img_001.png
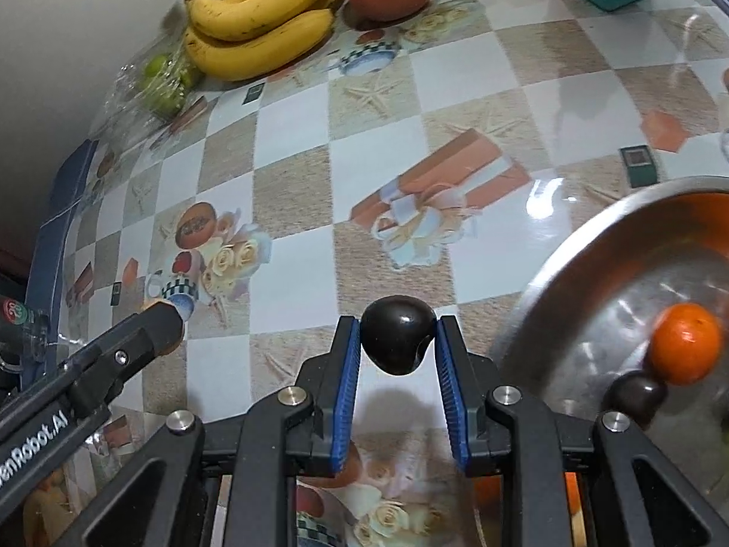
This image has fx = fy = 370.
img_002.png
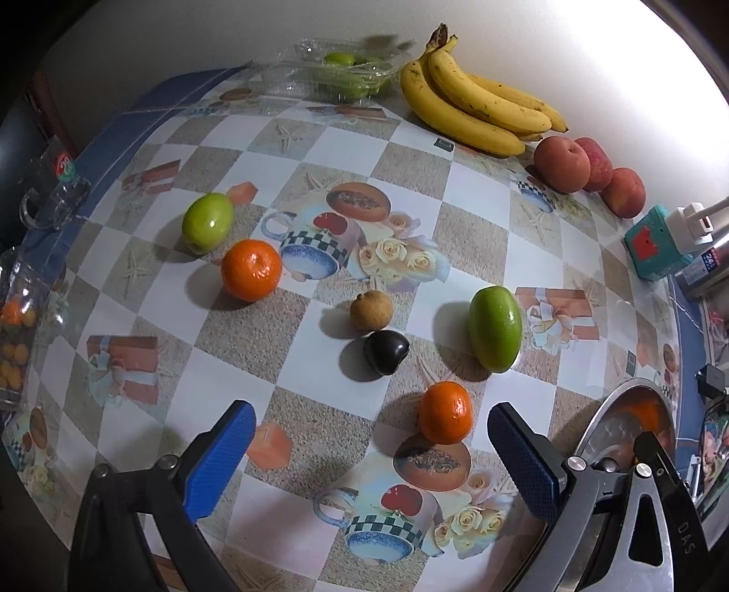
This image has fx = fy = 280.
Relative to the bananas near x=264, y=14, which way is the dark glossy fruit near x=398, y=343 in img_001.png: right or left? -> right
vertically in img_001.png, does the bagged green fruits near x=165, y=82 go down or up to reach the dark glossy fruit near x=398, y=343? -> down
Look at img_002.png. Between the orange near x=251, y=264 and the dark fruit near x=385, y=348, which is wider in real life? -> the orange
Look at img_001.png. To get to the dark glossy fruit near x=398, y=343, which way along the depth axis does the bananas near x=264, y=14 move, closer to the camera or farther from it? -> closer
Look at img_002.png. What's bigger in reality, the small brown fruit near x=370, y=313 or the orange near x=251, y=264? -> the orange
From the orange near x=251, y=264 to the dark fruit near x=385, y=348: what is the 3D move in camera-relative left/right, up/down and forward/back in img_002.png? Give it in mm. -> right: 81 millimeters, then down: 50 millimeters, then forward: 5 millimeters
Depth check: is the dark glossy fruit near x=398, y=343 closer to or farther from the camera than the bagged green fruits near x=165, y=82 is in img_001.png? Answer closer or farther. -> closer
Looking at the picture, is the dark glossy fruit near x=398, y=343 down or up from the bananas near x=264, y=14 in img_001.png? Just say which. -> down
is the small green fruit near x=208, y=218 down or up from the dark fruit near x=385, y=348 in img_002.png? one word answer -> up
